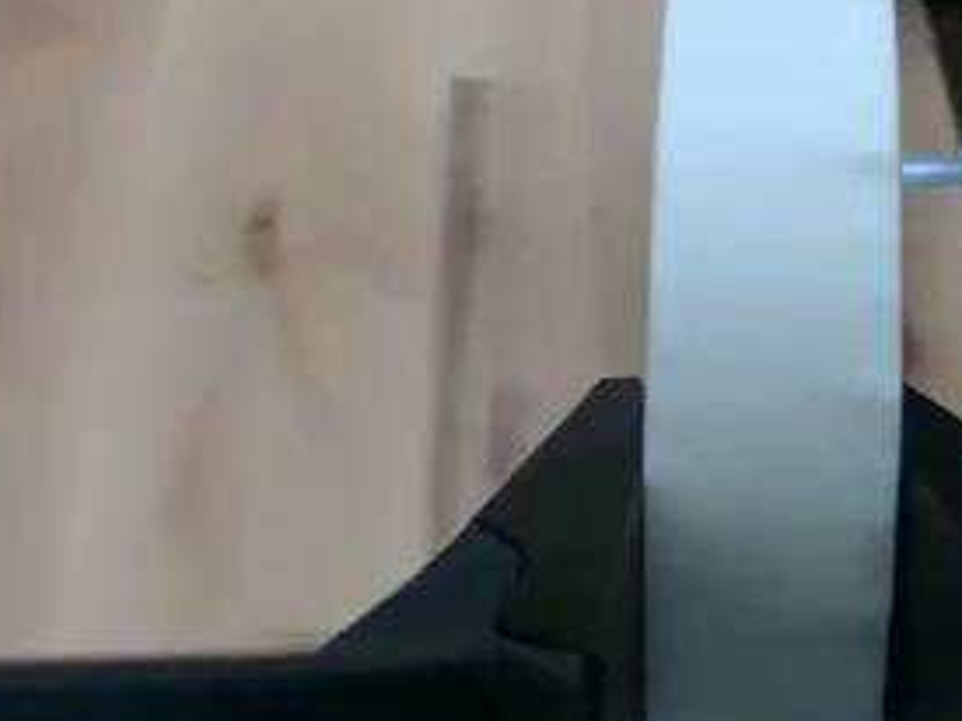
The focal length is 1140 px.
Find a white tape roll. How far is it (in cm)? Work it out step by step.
Position in the image: (774, 365)
Endpoints: (651, 348), (896, 355)
Size in the image = √((896 − 651)² + (355 − 348)²) = 245 px
Real size ≈ 1.8 cm
Distance from the camera = focal length × real size ÷ size in the image = 1140 × 1.8 ÷ 245 = 8.4 cm
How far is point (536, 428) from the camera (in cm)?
31.1
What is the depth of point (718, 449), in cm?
8.4
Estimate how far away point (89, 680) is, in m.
0.034
